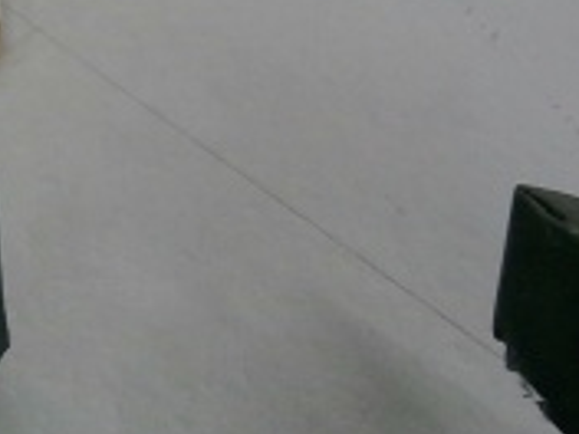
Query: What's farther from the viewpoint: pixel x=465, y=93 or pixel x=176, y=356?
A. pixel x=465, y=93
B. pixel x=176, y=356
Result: A
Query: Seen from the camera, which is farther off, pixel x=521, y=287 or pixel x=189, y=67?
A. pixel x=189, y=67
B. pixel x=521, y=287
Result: A
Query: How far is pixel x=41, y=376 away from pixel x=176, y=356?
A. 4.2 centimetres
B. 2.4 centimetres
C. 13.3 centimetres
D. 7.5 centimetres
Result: B
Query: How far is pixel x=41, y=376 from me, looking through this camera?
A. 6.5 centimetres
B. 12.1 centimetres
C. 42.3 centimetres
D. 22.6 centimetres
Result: B
